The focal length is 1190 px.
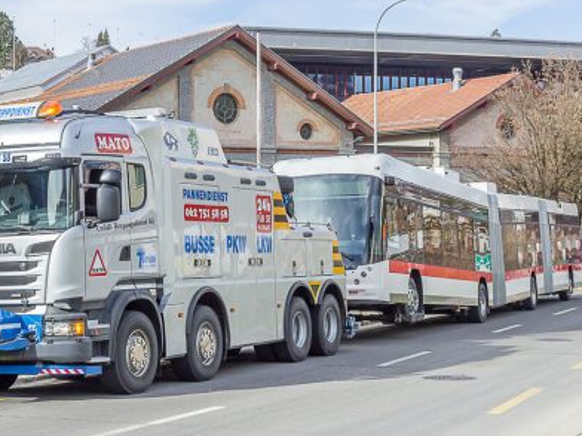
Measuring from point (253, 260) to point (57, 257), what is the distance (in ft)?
15.9

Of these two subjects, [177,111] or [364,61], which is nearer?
[177,111]

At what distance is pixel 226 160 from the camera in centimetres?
1771

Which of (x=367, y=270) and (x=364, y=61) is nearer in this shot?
(x=367, y=270)

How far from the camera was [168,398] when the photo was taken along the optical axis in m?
14.6

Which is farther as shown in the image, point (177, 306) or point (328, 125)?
point (328, 125)

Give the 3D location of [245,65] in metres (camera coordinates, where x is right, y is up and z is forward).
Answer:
(-1.65, 5.56, 43.35)

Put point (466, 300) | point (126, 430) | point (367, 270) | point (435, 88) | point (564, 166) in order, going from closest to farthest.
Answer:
point (126, 430) < point (367, 270) < point (466, 300) < point (564, 166) < point (435, 88)

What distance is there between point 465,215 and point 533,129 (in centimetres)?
2808

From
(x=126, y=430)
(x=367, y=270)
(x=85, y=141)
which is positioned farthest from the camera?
(x=367, y=270)

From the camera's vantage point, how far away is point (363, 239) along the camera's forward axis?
23409mm

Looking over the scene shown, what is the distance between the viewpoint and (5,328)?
13.9 m

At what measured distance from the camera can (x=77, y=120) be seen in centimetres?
1439

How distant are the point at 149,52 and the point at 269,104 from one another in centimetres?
530

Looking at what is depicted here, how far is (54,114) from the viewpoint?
1460 centimetres

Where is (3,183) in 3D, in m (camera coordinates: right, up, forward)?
(-3.49, 0.42, 14.27)

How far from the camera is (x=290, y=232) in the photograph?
19.3 metres

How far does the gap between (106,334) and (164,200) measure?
2250 millimetres

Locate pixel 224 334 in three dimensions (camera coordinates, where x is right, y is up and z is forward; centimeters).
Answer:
(-95, -168, 1718)

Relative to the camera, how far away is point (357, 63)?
78754 mm

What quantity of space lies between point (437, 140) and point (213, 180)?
152ft

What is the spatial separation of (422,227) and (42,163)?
13.3 metres

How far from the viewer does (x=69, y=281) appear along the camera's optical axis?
13.8m
